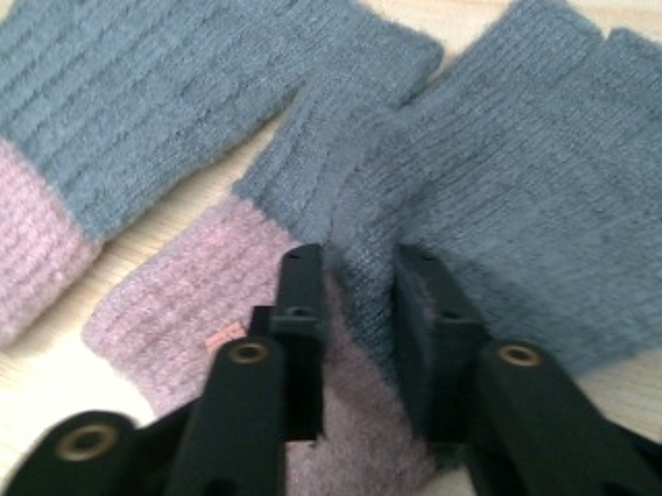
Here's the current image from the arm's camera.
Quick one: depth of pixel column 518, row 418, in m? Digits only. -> 0.051
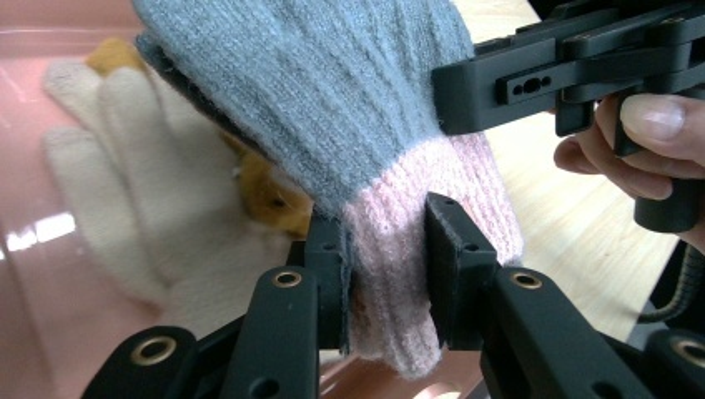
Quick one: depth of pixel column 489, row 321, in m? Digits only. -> 0.070
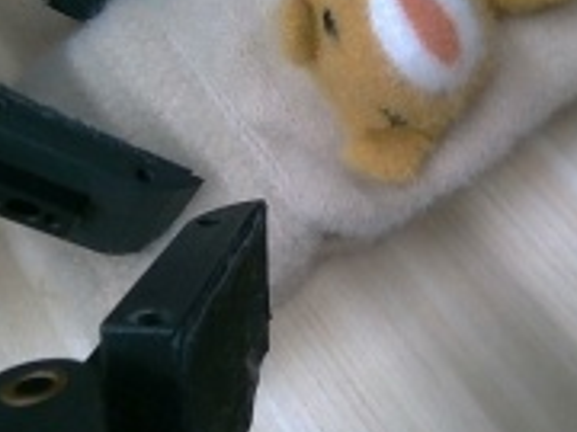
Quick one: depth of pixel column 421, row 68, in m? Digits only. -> 0.122
